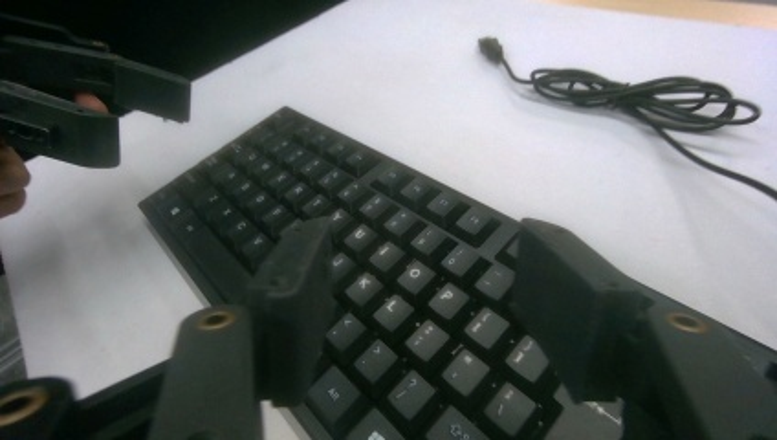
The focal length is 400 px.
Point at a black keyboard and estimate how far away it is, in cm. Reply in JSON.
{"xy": [435, 373], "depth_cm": 15.0}
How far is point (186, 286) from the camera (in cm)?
22.7
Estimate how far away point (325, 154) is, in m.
0.254
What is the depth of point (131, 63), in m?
0.217
